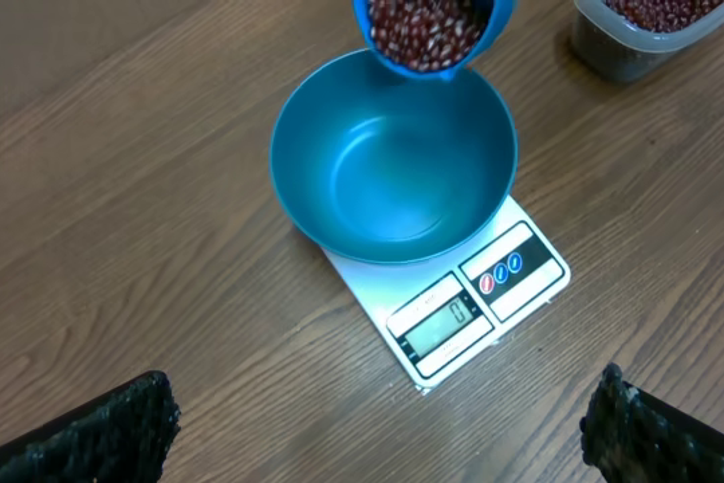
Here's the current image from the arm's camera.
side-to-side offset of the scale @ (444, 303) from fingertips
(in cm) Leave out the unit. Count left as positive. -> -4.4
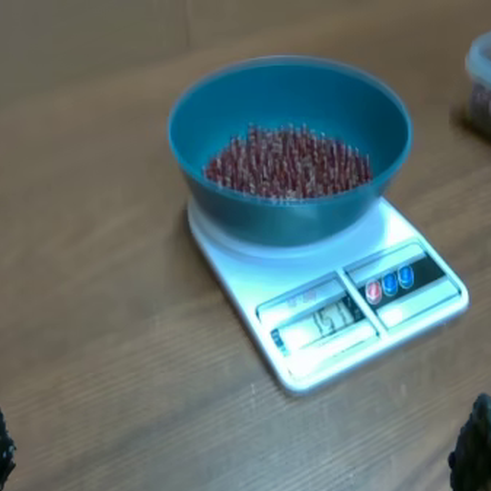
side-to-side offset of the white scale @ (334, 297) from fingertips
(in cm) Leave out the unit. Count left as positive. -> -6.6
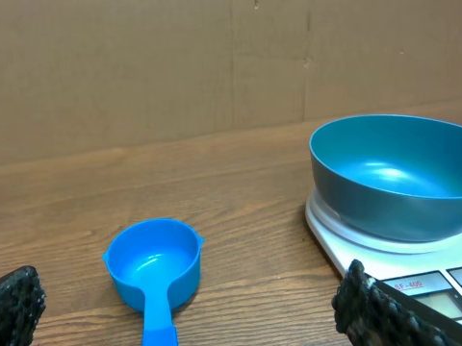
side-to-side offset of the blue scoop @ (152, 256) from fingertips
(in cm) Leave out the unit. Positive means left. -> 4.6
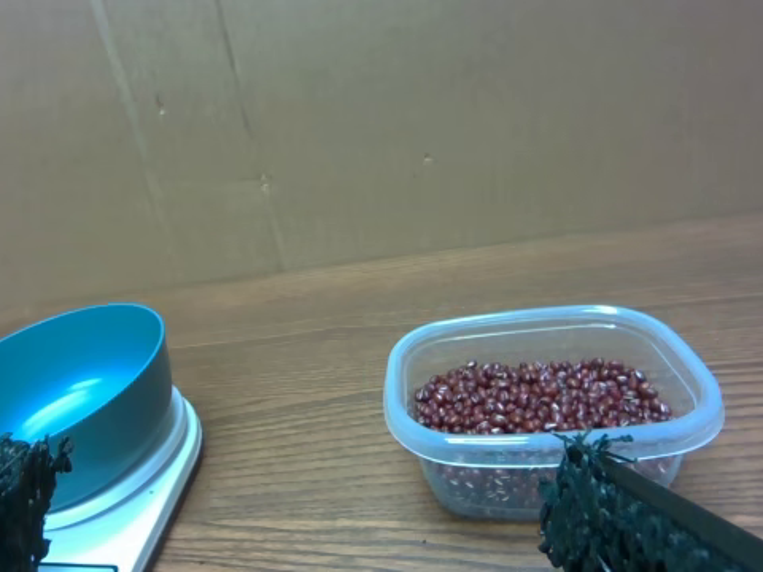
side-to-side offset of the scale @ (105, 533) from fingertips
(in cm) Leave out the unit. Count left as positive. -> 12.1
